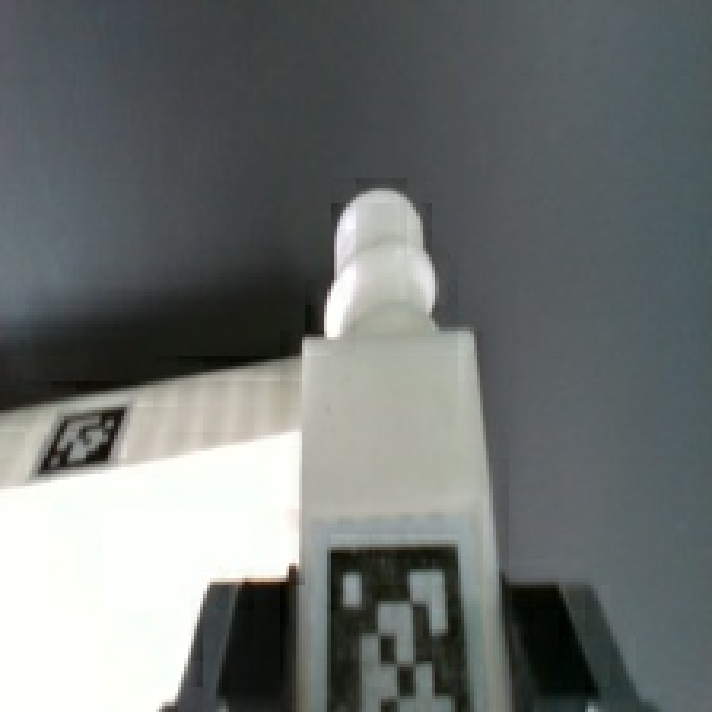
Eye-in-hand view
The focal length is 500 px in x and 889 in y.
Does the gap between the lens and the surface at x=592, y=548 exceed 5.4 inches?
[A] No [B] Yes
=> B
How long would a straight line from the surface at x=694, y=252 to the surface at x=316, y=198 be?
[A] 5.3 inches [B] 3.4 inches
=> A
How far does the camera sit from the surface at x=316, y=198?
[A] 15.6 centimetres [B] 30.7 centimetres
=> A
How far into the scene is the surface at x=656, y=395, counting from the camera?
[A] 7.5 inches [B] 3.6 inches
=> A
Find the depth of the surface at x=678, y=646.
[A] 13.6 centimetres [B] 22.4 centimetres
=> B
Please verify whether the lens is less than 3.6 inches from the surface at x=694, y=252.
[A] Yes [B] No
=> B
